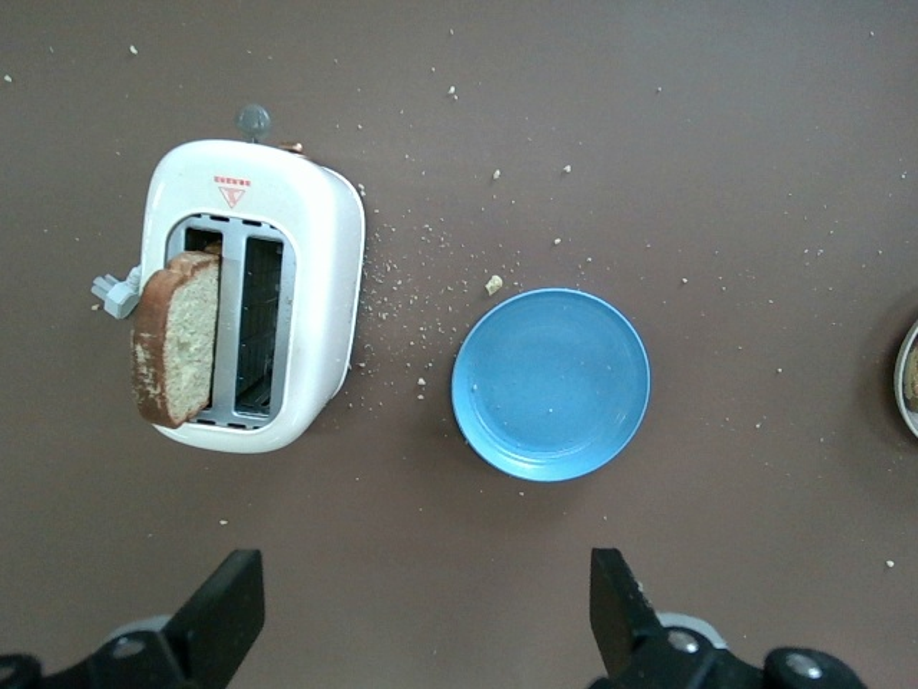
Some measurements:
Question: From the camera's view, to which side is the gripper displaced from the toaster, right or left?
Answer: right

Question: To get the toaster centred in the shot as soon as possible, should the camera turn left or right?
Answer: left

